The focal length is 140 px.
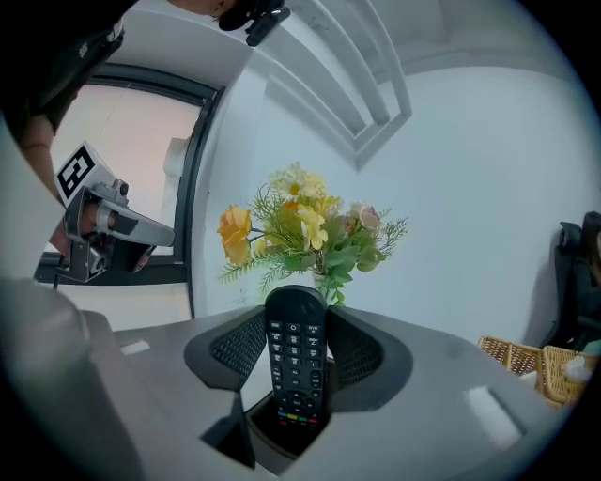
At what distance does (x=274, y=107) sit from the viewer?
1.505 ft

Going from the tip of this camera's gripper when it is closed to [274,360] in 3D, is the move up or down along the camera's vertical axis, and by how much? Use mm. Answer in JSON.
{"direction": "down", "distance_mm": 49}

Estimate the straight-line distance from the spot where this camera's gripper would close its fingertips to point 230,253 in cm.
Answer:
7.7

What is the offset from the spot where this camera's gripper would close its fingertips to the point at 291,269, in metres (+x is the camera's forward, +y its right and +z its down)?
(0.075, -0.002, -0.012)

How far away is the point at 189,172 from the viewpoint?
17.40 inches

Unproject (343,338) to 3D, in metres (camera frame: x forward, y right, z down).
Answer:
(0.082, 0.030, 0.069)

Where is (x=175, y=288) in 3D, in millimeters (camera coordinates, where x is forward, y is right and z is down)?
(471, -527, 217)

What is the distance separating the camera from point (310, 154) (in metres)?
0.621

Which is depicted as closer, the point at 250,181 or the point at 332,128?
the point at 250,181

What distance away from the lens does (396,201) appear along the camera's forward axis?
0.851 m

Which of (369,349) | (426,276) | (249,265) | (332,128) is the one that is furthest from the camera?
(332,128)

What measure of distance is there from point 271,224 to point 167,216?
57.1 centimetres

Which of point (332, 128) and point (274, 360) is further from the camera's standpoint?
point (332, 128)

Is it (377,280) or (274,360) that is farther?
(377,280)

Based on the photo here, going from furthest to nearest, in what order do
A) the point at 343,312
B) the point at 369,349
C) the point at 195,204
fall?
the point at 195,204 > the point at 343,312 > the point at 369,349

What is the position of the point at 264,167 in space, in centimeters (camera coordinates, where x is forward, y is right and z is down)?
(43.5, -11.4, -23.3)

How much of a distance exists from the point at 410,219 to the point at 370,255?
34.06 inches

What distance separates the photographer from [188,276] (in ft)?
1.444

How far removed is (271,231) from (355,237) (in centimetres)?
12.2

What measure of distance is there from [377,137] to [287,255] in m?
1.298

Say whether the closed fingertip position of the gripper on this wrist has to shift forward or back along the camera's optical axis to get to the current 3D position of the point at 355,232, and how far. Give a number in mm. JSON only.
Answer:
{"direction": "forward", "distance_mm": 98}

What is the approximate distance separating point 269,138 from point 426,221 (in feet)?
3.248

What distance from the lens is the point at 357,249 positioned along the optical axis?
0.189m

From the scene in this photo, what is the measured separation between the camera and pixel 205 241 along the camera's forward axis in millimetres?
278

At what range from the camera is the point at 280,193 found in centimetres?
14.5

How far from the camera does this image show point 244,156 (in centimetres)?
33.9

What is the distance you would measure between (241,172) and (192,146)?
1.206ft
